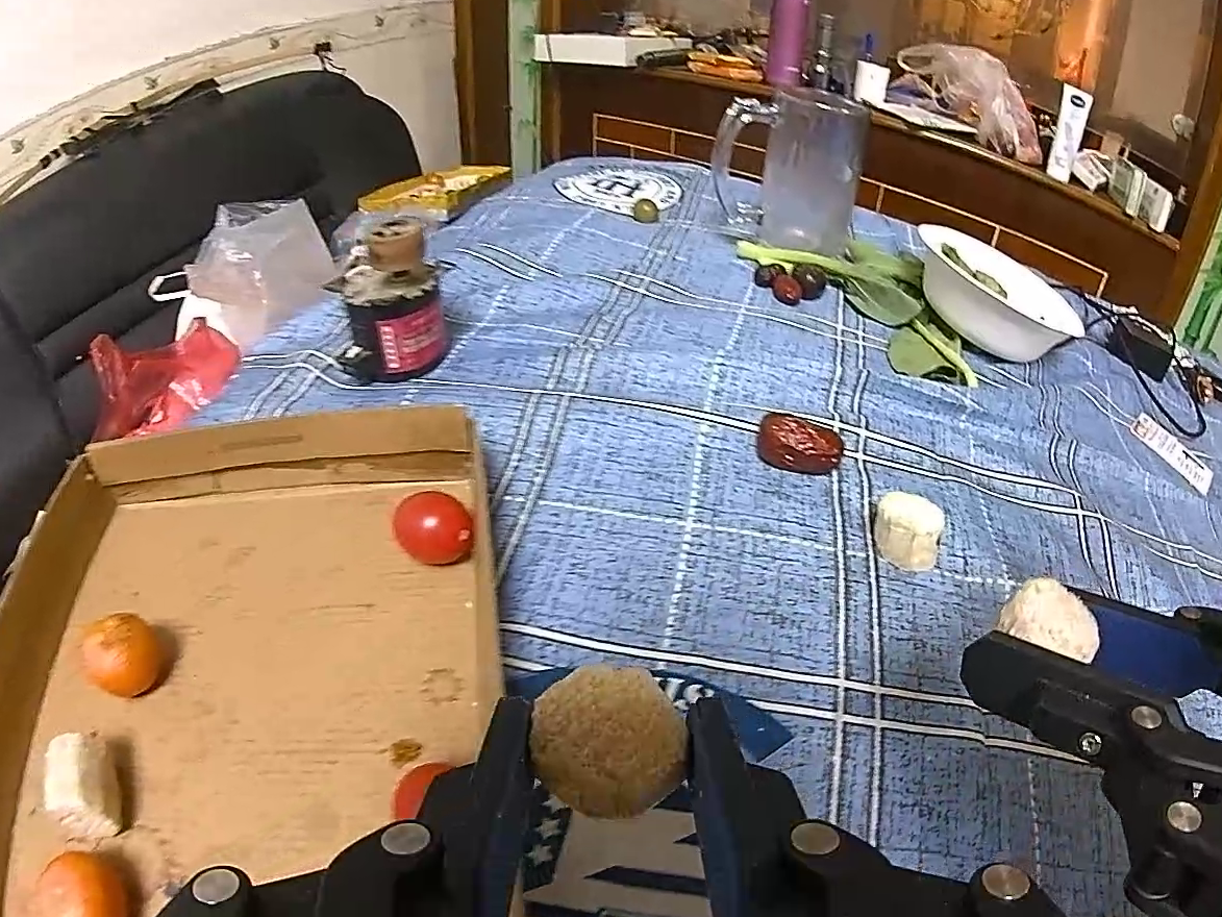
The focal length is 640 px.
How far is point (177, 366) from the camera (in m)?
0.613
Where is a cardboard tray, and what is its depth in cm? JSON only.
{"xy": [477, 545], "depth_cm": 23.1}
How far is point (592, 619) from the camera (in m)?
0.245
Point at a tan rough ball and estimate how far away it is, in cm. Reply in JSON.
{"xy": [609, 741], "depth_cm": 10.8}
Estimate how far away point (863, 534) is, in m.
0.282
